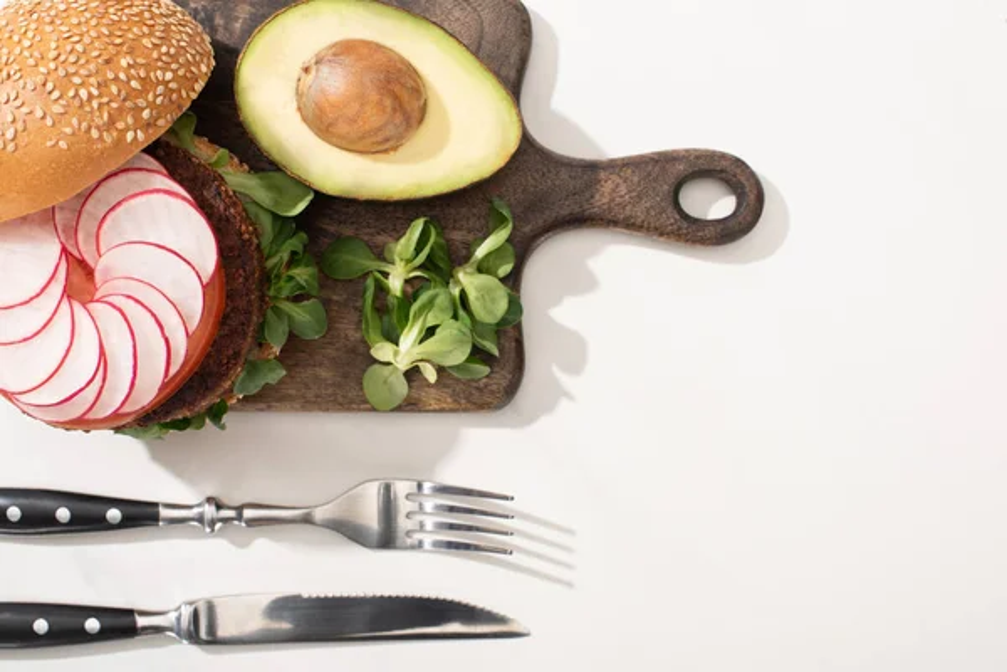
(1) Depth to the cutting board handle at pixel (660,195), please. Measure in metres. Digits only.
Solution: 0.514
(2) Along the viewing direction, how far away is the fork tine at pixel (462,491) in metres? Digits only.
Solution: 0.506
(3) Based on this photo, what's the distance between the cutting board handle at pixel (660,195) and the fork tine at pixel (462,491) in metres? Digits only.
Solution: 0.130
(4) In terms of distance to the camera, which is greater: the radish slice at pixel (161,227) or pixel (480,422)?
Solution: pixel (480,422)
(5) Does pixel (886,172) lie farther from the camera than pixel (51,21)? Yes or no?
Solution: yes
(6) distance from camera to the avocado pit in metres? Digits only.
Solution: 0.460
